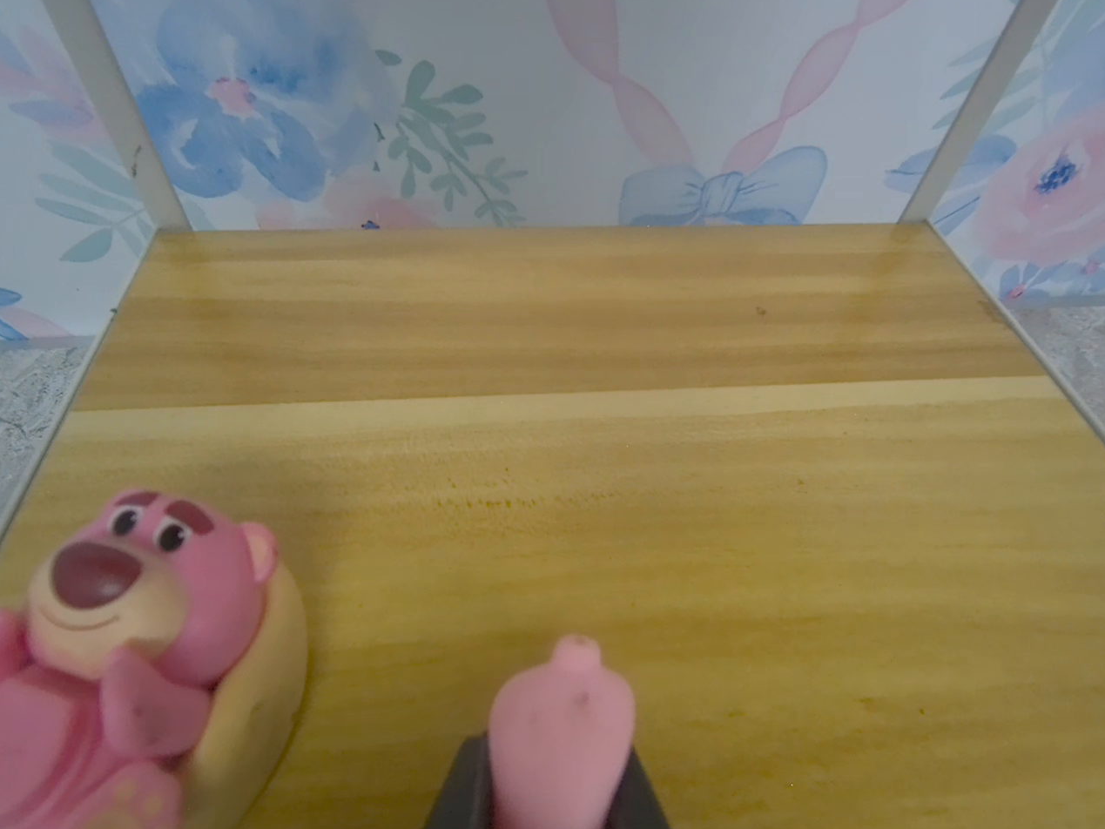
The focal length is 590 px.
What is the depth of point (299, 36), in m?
0.307
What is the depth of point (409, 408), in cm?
16.3
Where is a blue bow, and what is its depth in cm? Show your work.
Position in the image: (670, 196)
Edge pixels: (622, 189), (820, 184)
Span in pixels = sqrt((820 - 622)^2 + (189 - 184)^2) = 198 px
Actual span ≈ 14.2 cm
Distance from the camera = focal length * actual span / span in pixels = 590 * 14.2 / 198 = 42.3 cm
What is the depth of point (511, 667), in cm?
12.4
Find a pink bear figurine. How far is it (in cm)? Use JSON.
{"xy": [43, 777], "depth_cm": 8.1}
